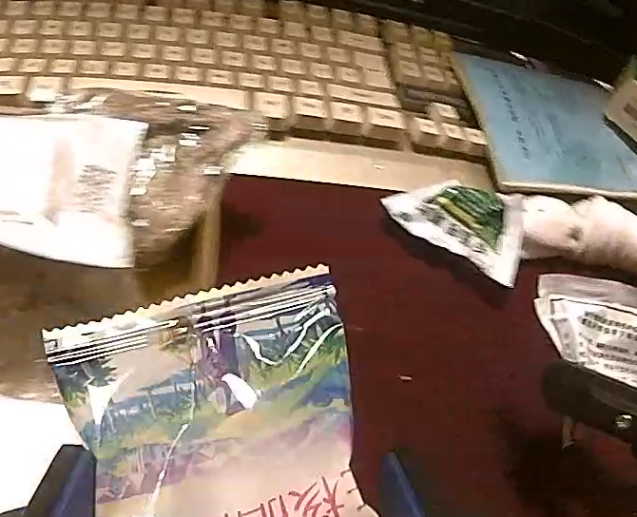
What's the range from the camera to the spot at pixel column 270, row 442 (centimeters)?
12.1 cm, roughly.
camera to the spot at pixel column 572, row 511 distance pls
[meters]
Roughly 0.229 m from the viewpoint.
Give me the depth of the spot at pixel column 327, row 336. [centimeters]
About 13.6 cm.
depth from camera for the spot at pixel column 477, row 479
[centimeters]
Looks like 22.9 cm.
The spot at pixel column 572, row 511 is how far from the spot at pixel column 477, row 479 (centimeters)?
About 5.3 cm apart.
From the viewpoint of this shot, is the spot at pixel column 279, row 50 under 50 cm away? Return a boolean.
True
